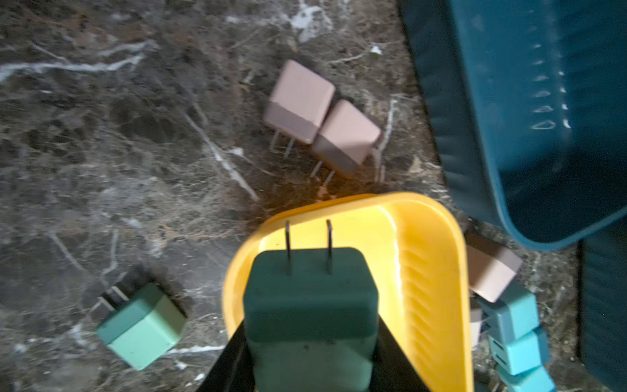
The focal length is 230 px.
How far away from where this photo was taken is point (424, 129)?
0.694ft

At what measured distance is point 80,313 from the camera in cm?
18.3

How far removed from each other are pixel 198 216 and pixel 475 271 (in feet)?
0.823

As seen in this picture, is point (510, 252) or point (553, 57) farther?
point (553, 57)

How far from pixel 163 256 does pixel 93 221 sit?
0.057 meters

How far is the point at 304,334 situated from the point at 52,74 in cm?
23.7

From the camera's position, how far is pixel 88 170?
16.9 cm

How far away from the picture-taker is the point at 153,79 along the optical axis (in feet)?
0.551

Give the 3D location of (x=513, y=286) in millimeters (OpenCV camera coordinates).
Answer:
(210, 89, 243)

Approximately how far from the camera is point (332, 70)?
18.9cm

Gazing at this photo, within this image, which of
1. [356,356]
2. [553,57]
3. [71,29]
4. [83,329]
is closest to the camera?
[356,356]

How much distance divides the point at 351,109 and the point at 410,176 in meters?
0.088

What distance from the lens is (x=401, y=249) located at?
8.50 inches

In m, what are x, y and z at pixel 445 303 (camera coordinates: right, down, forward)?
(0.102, 0.078, 0.179)

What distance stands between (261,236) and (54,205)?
0.172 m

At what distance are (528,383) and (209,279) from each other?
0.342 metres

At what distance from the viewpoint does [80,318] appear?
18.4cm

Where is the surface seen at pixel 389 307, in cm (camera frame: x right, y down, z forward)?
(7.5, 10.3, 22.7)

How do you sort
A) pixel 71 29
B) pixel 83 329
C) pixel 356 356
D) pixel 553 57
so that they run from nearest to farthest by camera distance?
pixel 356 356 < pixel 71 29 < pixel 83 329 < pixel 553 57

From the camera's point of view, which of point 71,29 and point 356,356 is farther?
point 71,29

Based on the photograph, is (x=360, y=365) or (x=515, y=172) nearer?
(x=360, y=365)

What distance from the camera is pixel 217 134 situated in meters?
0.181

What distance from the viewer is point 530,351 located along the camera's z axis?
239 mm
